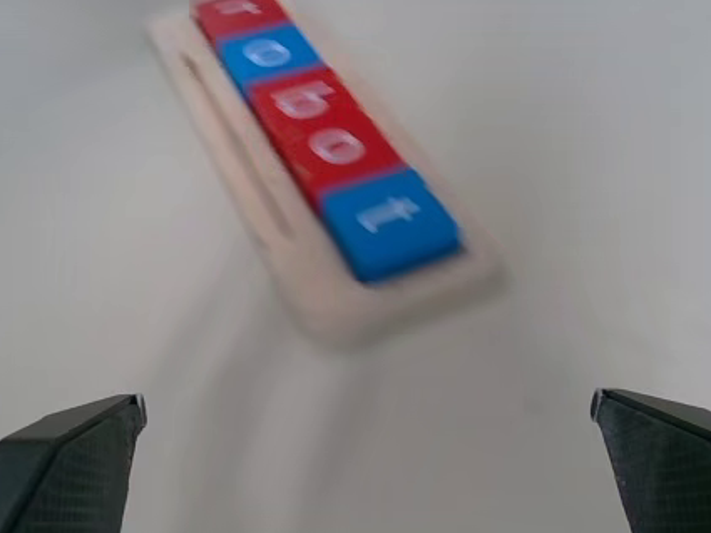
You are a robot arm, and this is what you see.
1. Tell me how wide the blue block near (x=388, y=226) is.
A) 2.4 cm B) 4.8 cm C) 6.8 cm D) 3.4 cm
D)
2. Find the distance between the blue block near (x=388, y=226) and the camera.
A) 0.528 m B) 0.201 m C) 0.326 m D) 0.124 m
B)
